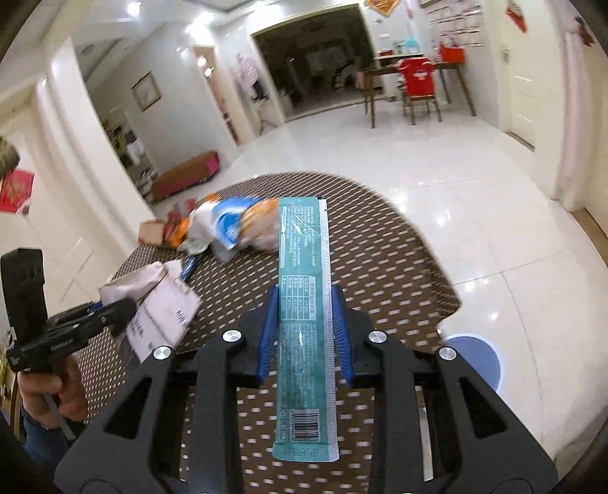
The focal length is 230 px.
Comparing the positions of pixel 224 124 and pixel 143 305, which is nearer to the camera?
pixel 143 305

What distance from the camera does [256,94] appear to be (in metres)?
3.676

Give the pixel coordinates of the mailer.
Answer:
(163, 308)

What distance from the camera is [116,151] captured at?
2920 millimetres

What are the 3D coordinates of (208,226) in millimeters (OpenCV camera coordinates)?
(-123, -13, 282)

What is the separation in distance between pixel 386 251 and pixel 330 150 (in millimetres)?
2309

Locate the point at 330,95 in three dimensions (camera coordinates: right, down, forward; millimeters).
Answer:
(558, -3149, 4583)

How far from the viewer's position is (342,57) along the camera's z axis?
3985mm

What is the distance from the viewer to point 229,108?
3622 mm

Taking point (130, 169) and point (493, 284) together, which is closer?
point (493, 284)

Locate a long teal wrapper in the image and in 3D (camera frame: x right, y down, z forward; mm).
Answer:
[304,266], at (0, 15, 123)

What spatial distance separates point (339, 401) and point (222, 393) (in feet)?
0.366

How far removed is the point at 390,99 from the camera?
3.492m

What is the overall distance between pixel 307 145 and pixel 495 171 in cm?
206.6

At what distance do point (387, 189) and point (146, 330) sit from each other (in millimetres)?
1588

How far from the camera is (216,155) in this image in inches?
118.63

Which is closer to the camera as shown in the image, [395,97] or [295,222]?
[295,222]

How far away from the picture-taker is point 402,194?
1425mm

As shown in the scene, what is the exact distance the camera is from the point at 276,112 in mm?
4059
